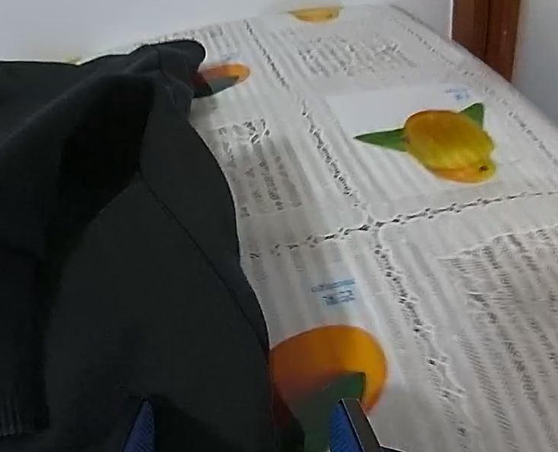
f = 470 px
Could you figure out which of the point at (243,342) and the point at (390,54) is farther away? the point at (390,54)
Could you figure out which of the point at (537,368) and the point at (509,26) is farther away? the point at (509,26)
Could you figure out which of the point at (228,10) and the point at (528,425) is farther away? the point at (228,10)
